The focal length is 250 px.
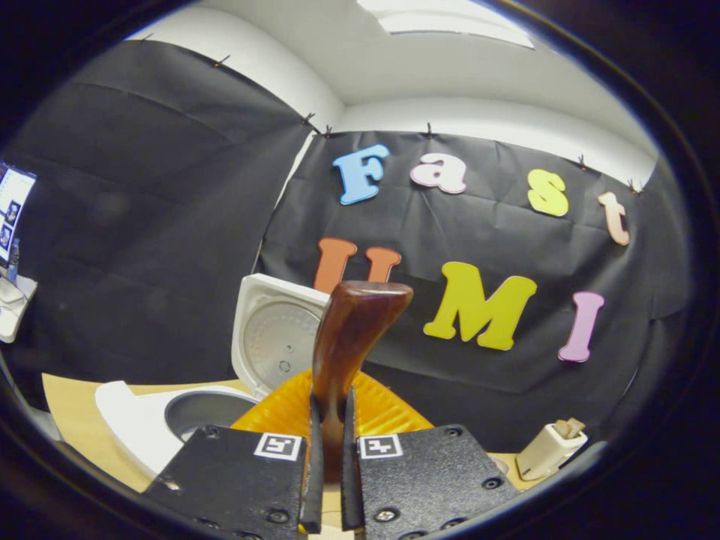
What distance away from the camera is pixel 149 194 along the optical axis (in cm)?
55.7

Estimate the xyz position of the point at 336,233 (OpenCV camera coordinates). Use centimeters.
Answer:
(-8.7, -15.6, 90.2)

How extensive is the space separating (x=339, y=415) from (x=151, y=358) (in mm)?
994

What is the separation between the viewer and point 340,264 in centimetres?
86.7

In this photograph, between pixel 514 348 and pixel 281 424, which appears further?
pixel 514 348

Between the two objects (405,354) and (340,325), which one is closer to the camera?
(340,325)

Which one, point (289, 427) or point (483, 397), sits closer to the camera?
point (289, 427)

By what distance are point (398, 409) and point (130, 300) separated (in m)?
0.93

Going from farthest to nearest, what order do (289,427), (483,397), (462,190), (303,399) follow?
(462,190), (483,397), (303,399), (289,427)

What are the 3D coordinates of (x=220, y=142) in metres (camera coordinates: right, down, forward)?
(-0.566, -0.625, 0.760)

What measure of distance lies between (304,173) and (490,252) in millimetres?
851

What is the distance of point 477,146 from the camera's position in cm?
88.4

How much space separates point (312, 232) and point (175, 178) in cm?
60.1

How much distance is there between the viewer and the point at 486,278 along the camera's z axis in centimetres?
76.9

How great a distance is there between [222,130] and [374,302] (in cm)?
112.7

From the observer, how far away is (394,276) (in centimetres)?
83.7

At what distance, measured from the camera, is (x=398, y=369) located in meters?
0.76

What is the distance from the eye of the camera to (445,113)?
3.931 ft

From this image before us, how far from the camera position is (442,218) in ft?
2.79

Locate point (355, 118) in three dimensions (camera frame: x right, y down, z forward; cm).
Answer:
(1.1, -127.1, 146.5)

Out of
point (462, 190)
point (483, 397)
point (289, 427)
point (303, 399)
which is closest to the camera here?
point (289, 427)

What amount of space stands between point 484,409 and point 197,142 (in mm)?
1604

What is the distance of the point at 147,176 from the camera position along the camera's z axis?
52.6 cm
